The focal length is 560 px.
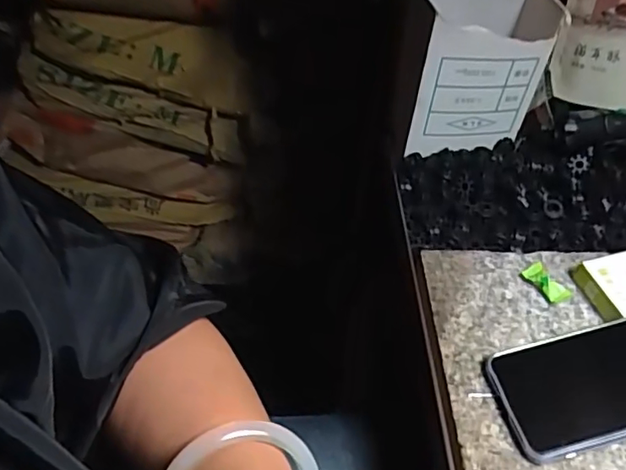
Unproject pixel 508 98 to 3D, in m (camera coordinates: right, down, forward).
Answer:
(0.185, -0.129, 0.523)

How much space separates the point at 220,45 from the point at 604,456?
2.943ft

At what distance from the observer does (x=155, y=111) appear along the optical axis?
1.15 m

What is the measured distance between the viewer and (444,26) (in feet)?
1.51

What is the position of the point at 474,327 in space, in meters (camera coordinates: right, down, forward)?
(0.118, 0.068, 0.403)

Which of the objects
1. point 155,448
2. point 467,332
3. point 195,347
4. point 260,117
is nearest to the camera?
point 155,448

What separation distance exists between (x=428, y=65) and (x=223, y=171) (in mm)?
851

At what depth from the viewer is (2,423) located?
20.7 centimetres

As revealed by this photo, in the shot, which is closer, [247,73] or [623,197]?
[623,197]

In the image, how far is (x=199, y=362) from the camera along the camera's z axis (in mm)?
276

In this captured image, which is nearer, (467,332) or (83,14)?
(467,332)

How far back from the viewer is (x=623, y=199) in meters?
0.50

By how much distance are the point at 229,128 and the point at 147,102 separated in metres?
0.17

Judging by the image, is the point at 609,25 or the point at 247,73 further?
the point at 247,73

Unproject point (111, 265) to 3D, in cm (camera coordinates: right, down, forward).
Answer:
(-10.1, 1.5, 28.6)

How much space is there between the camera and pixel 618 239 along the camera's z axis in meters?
0.47

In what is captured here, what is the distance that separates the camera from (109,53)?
103.9 centimetres

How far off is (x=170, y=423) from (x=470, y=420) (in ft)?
0.65

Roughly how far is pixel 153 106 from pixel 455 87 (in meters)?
0.79

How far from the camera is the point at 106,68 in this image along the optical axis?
1052mm

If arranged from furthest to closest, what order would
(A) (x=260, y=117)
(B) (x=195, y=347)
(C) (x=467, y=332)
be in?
1. (A) (x=260, y=117)
2. (C) (x=467, y=332)
3. (B) (x=195, y=347)

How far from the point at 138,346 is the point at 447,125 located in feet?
1.21

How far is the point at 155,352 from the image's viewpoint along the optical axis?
278 mm
